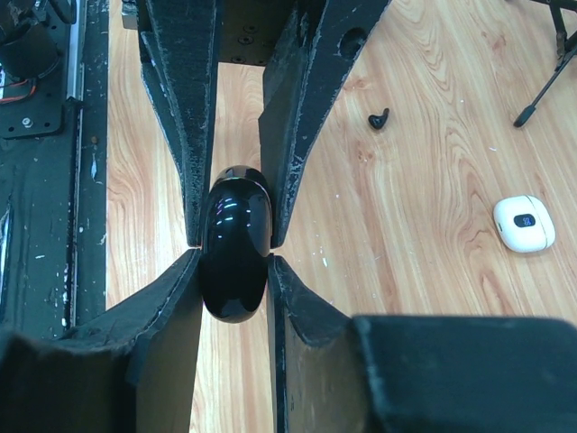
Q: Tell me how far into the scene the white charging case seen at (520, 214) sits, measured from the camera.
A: 35.5 cm.
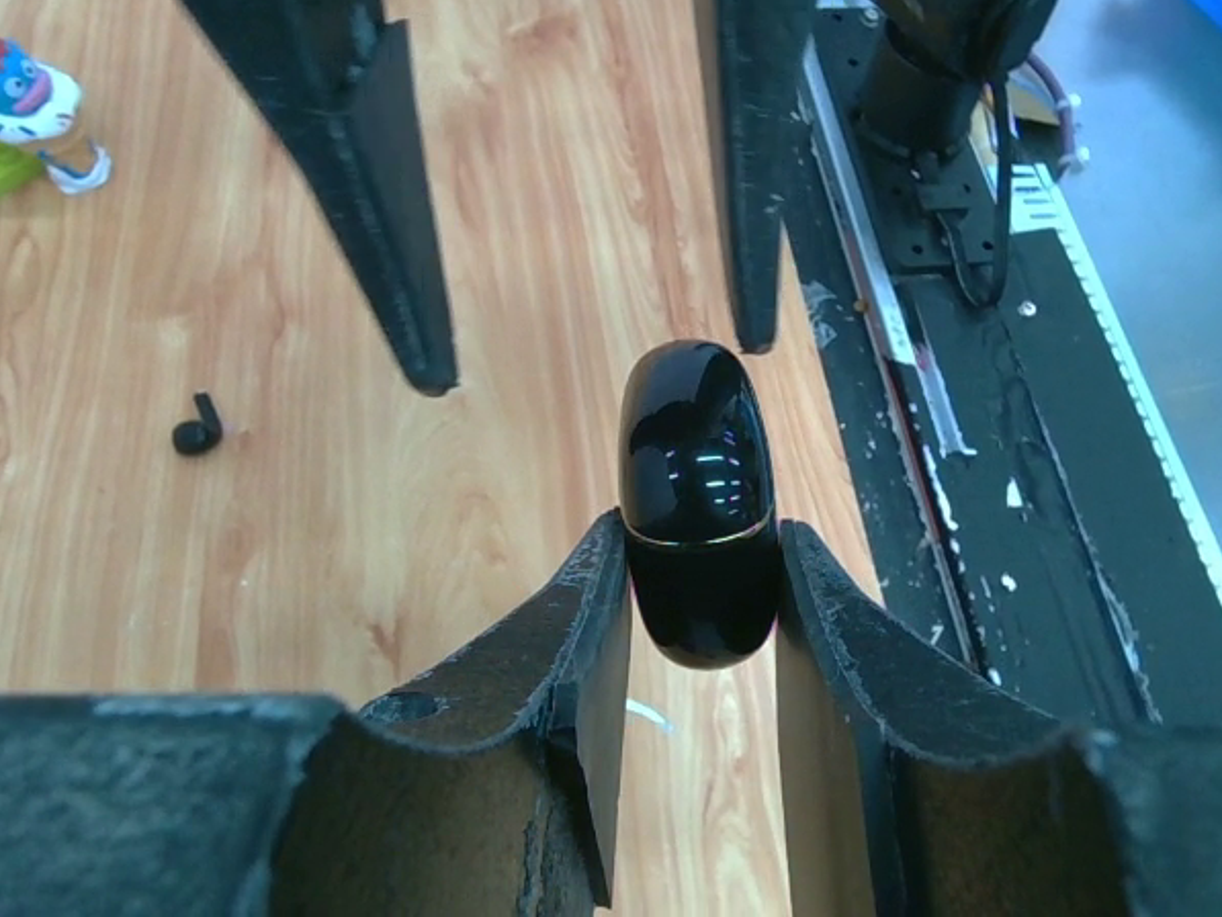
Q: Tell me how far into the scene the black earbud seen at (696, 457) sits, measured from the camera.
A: 12.4 cm.
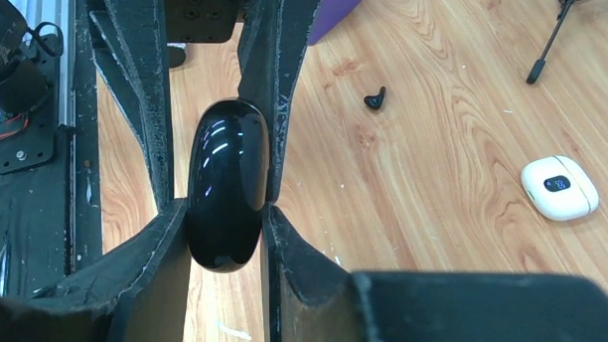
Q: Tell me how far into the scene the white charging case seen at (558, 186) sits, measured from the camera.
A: 33.9 cm.
